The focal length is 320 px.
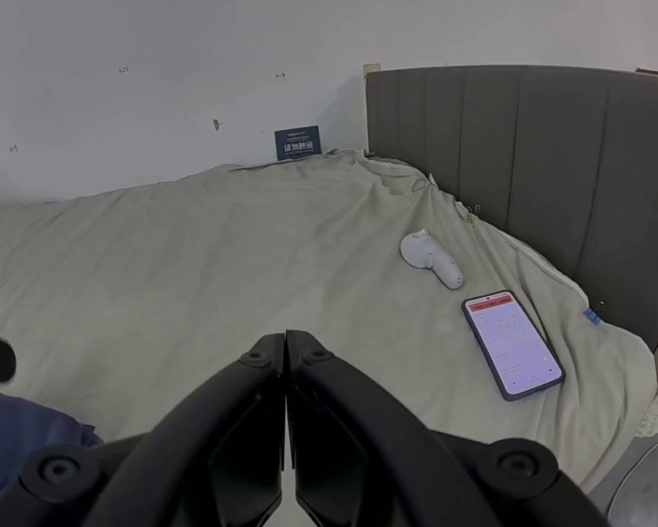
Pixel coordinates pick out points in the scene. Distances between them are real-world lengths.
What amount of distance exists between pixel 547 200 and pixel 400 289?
0.253m

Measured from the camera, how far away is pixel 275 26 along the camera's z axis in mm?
954

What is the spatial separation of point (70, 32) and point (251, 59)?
2.533 ft

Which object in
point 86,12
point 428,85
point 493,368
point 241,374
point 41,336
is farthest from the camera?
point 86,12

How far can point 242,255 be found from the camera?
57.3 centimetres

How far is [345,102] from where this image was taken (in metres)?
1.160

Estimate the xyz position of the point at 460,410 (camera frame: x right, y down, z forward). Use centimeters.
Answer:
(13.5, 15.4, 30.2)

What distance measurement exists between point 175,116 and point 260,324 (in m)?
0.996

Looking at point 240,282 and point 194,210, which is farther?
point 194,210

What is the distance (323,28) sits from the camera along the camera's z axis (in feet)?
3.262

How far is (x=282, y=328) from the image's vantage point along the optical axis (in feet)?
1.388

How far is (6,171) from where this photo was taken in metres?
0.925

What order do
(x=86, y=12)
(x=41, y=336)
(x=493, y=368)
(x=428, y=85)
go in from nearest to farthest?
(x=493, y=368)
(x=41, y=336)
(x=428, y=85)
(x=86, y=12)

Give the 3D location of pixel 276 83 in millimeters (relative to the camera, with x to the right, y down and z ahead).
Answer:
(-190, -666, 1068)

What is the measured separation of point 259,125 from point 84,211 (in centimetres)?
71.7

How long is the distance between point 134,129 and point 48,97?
17.14 inches

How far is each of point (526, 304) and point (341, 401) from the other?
41.7cm

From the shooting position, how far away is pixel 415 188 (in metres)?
0.727

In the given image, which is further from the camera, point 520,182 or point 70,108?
point 70,108

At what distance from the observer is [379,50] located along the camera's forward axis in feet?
3.541

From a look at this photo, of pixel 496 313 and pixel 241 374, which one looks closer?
pixel 241 374

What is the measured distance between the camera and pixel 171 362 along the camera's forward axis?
1.224ft

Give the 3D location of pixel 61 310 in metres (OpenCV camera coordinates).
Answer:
(-0.447, 0.107, 0.429)
